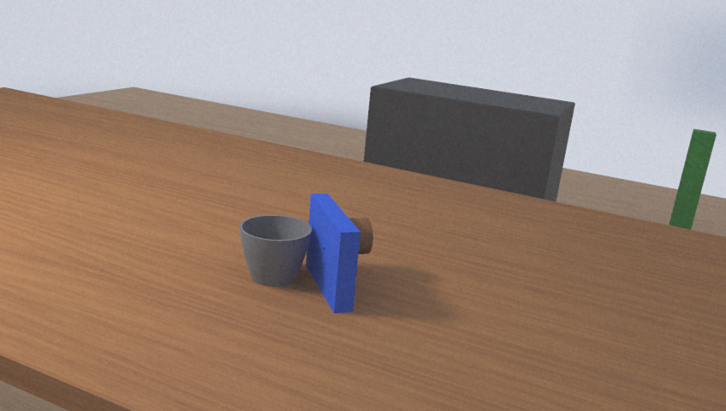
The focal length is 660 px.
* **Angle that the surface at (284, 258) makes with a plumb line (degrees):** 12°
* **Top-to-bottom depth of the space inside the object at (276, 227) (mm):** 52 mm
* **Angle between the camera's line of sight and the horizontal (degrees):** 19°
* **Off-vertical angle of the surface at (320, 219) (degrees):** 0°
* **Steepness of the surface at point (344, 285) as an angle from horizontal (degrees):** 90°
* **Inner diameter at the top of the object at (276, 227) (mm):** 73 mm
